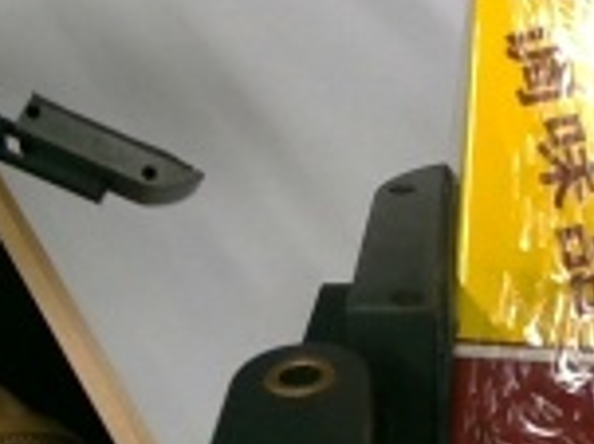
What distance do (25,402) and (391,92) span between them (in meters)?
0.20

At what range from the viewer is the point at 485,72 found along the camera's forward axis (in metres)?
0.09

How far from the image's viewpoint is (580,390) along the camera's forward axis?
8.4 centimetres

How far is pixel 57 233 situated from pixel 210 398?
0.297 ft

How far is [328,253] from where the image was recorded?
0.32 meters

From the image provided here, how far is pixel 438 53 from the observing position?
0.33 m

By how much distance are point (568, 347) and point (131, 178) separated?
131 mm

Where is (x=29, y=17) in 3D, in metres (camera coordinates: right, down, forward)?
(-0.110, -0.087, 0.387)

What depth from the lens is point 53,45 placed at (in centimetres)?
37.8

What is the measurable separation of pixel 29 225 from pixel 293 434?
30.5cm

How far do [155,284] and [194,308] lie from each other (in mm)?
18

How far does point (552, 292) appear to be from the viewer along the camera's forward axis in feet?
0.28

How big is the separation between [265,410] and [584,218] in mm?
40

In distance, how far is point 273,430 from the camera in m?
0.07

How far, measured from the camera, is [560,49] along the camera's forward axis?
0.09 meters

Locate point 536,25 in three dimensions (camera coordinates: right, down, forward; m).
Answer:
(0.027, -0.023, 0.094)

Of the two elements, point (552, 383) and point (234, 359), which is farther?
point (234, 359)

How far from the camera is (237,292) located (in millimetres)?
320

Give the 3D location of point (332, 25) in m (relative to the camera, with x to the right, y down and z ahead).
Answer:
(0.015, -0.080, 0.348)

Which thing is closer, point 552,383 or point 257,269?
point 552,383

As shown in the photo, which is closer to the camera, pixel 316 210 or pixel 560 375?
pixel 560 375
